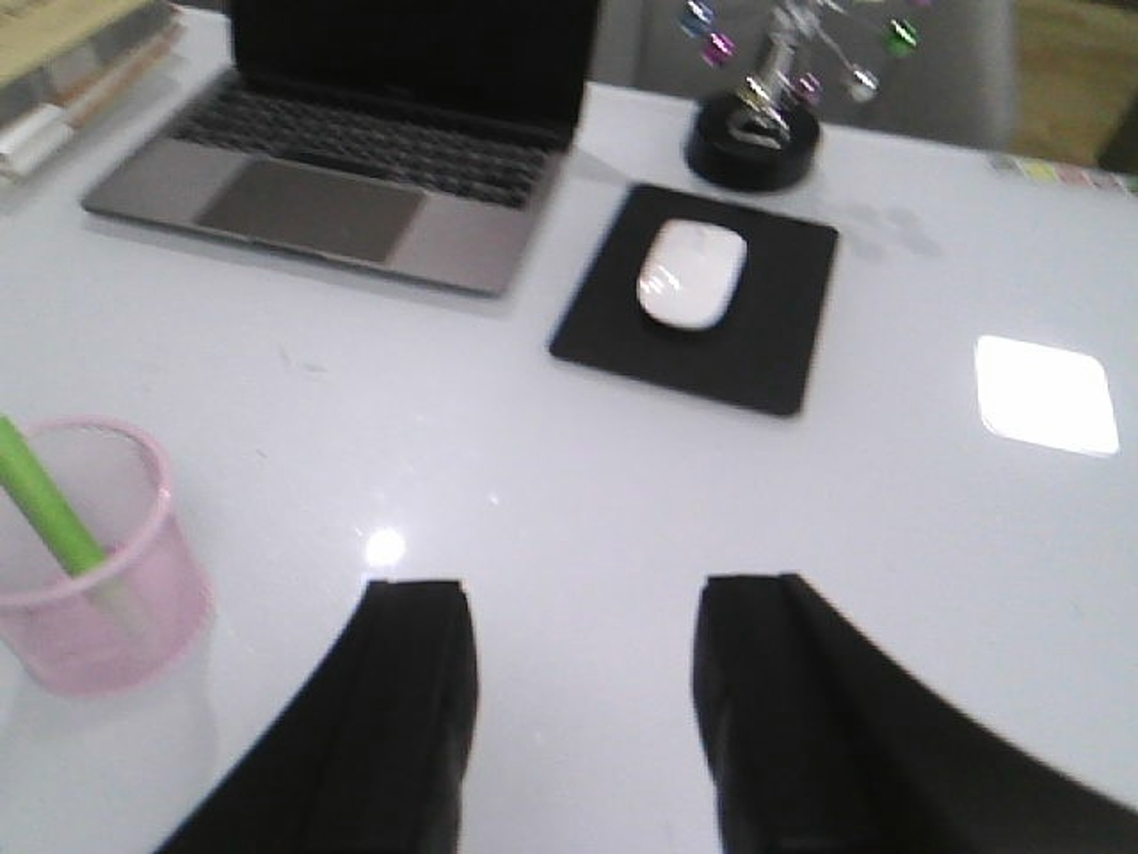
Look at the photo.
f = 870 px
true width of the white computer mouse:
61 mm
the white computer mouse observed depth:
576 mm
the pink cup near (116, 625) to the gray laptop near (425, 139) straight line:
444 mm
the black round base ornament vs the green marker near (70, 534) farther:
the black round base ornament
